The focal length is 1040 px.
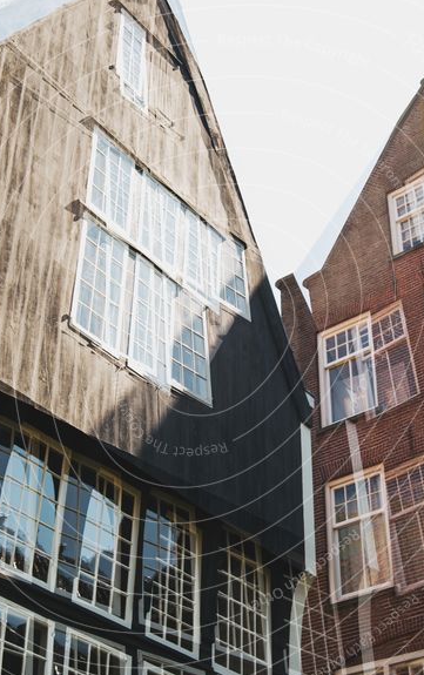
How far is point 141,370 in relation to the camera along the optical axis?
1054 centimetres

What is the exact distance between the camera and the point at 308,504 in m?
12.0

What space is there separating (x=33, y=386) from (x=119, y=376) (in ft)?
4.19

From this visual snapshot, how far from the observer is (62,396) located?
9.38 m

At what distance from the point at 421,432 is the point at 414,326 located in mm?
1520

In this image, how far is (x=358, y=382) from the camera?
13038 mm

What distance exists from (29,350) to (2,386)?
0.54 meters

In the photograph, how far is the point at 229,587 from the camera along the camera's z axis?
10696 millimetres

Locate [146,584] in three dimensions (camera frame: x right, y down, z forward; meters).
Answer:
(-0.61, 2.31, 9.69)

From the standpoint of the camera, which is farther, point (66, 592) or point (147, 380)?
point (147, 380)

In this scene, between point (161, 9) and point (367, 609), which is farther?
point (161, 9)

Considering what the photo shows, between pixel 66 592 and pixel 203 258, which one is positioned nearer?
pixel 66 592

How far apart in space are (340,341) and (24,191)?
5294 millimetres

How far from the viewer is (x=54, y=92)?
11.1 metres

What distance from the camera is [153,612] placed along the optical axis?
9.62 metres

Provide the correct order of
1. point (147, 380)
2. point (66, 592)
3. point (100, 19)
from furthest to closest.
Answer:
point (100, 19) → point (147, 380) → point (66, 592)

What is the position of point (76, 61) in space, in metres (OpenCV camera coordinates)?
(-1.50, -3.07, 11.68)

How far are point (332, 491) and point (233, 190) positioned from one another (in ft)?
13.6

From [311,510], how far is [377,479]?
2.78ft

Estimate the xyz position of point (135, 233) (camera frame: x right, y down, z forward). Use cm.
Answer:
(-84, -115, 1148)

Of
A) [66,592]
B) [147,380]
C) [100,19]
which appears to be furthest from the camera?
[100,19]

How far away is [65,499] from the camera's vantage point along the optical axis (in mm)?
9274

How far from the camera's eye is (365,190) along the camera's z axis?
14664mm
